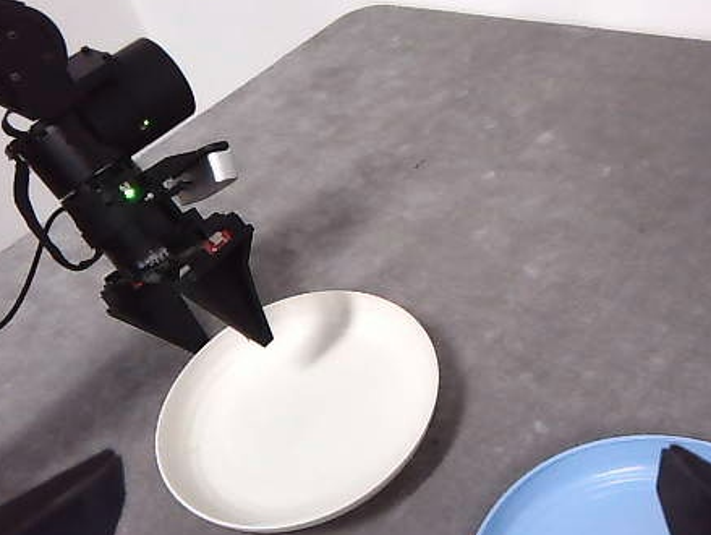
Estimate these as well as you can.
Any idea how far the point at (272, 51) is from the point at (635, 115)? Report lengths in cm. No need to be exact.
71cm or so.
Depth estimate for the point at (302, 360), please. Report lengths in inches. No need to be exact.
That's 21in.
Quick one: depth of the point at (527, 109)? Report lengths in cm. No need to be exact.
Maybe 73cm.
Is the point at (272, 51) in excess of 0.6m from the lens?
Yes.
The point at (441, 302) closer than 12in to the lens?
No.
